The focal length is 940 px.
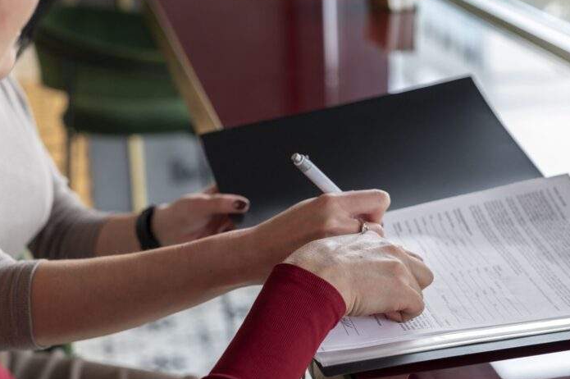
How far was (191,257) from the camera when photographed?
0.93 meters

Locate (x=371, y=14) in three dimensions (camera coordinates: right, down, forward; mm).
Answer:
(182, -370, 2005)

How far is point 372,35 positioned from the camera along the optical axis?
186cm

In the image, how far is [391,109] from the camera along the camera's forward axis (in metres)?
1.12

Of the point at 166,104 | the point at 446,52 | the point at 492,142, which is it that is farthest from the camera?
the point at 166,104

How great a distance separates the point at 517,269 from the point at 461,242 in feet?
0.24

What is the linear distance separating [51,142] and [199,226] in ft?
8.53

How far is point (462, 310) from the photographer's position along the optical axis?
79cm

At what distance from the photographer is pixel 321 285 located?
755 mm

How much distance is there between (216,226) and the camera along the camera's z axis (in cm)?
115

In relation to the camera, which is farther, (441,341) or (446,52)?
(446,52)

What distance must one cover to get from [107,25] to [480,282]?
7.07ft

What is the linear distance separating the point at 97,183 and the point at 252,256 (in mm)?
2264

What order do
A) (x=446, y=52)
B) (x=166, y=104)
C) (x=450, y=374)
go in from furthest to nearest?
(x=166, y=104), (x=446, y=52), (x=450, y=374)

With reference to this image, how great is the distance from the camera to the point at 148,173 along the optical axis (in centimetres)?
306

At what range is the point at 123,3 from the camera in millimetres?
3227

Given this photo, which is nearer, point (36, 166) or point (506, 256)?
point (506, 256)

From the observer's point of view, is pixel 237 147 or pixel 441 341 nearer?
pixel 441 341

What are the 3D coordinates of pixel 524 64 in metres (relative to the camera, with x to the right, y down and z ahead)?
(0.41, -0.21, 1.62)

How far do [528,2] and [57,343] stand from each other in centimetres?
137

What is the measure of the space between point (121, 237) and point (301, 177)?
36cm

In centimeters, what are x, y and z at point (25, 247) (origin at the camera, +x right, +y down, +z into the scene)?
(-35, 8, 127)

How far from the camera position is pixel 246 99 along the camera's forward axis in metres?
1.55
